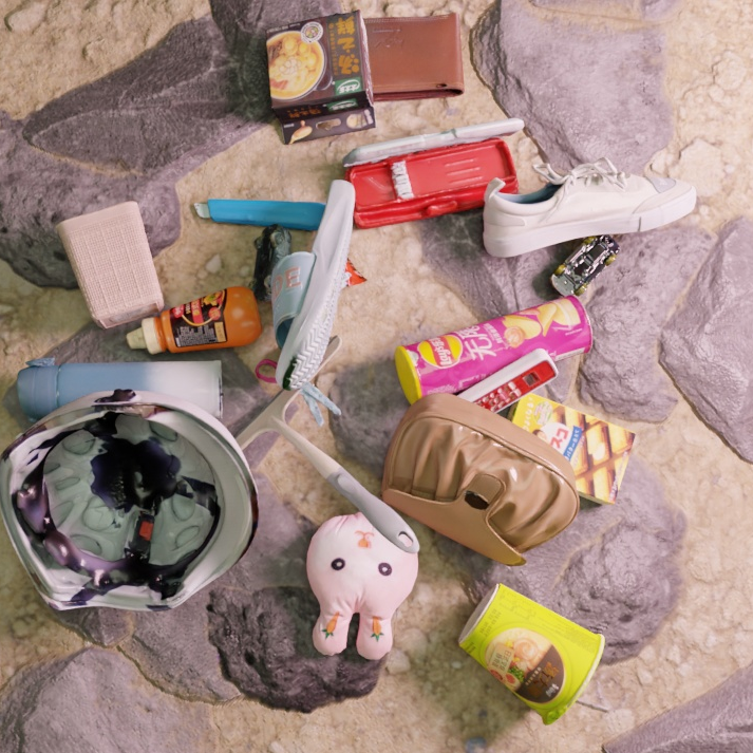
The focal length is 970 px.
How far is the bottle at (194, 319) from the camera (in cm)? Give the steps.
Edges: (128, 344), (259, 311)
True size across the view ≈ 15.0 cm
Size in the image = √((259 − 128)² + (344 − 311)²) = 135 px
Distance from the camera = focal length × true size ÷ size in the image = 970 × 15.0 ÷ 135 = 107.8 cm
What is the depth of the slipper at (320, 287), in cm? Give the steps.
Edges: (352, 185), (292, 389)
True size across the view ≈ 22.8 cm
Size in the image = √((352 − 292)² + (389 − 185)²) = 213 px
Distance from the camera = focal length × true size ÷ size in the image = 970 × 22.8 ÷ 213 = 103.8 cm
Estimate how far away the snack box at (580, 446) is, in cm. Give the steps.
Edges: (507, 417), (628, 463)
True size across the view ≈ 14.6 cm
Size in the image = √((628 − 507)² + (463 − 417)²) = 129 px
Distance from the camera = focal length × true size ÷ size in the image = 970 × 14.6 ÷ 129 = 109.8 cm
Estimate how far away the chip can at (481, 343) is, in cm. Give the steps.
Edges: (398, 378), (589, 321)
True size across the view ≈ 22.3 cm
Size in the image = √((589 − 398)² + (378 − 321)²) = 199 px
Distance from the camera = focal length × true size ÷ size in the image = 970 × 22.3 ÷ 199 = 108.7 cm
